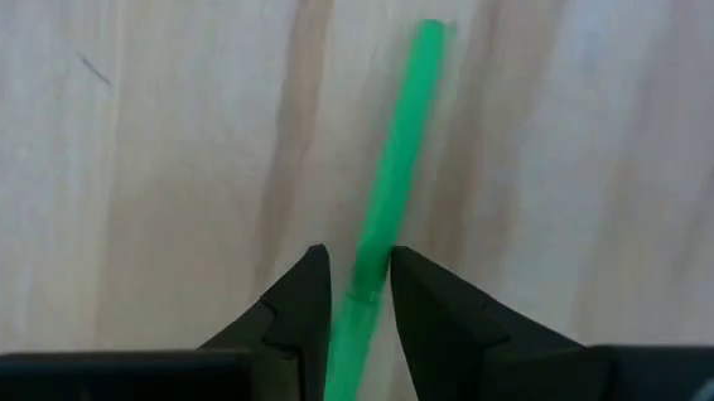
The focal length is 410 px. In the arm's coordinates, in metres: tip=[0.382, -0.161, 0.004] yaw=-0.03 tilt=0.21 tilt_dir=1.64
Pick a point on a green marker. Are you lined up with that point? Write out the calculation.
Green marker: pixel (391, 185)
Where the gripper would land: (355, 255)
Error right in the picture ≈ 0.009 m
Error up in the picture ≈ 0.019 m
Picture right, in the arm's axes = (cos(yaw), sin(yaw)) = (cos(-0.03), sin(-0.03)) = (1.000, -0.030)
Picture up, in the arm's axes = (-sin(yaw), cos(yaw)) = (0.030, 1.000)
Move = error right × picture right + error up × picture up = 0.009 × (1.000, -0.030) + 0.019 × (0.030, 1.000) = (0.010, 0.019) m
New position = tip + move = (0.382, -0.161) + (0.010, 0.019) = (0.392, -0.142) m
Distance to move = √(0.010² + 0.019²) = 0.021 m
Lined up (within 0.02 m)? 0.021 ≥ 0.02, so no
